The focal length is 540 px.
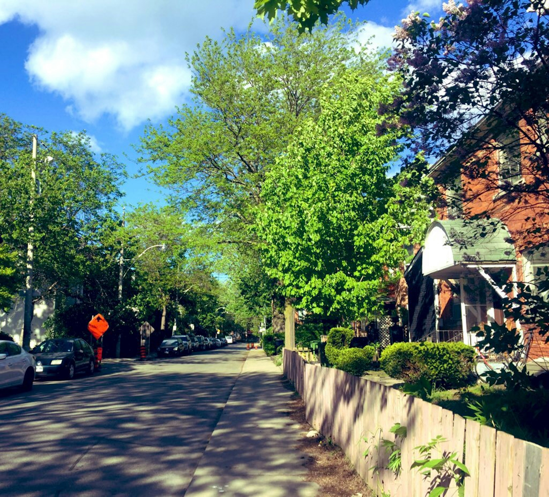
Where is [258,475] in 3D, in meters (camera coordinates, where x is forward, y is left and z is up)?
(6.59, 0.19, -2.77)

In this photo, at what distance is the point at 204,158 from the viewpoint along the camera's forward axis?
2589 centimetres

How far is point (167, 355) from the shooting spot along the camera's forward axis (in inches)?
1513

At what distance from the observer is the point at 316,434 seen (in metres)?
8.68

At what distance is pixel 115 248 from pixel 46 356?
16.0 metres

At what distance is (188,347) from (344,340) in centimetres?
2612

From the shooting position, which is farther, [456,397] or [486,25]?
[456,397]

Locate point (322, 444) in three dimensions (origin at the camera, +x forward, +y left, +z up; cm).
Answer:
(791, -70, -287)

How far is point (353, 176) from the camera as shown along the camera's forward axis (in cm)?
1616

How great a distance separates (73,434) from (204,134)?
18848 mm

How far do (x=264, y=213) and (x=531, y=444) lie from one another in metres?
16.2

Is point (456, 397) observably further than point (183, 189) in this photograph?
No

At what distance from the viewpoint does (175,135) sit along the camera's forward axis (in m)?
26.8

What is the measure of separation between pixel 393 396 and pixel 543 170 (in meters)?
2.93

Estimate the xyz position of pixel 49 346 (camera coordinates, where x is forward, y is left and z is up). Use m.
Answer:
(19.97, 8.34, -3.63)

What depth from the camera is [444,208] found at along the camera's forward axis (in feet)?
23.2

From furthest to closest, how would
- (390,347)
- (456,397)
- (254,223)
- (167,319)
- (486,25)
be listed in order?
(167,319)
(254,223)
(390,347)
(456,397)
(486,25)

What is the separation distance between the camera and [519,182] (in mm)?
6691

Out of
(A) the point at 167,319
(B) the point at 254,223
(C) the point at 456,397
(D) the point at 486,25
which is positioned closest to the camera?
(D) the point at 486,25

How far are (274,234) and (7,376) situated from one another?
28.1 feet

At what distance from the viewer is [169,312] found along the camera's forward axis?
56.7 m

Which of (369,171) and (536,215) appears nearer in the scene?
(536,215)

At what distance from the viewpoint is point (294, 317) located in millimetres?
27750
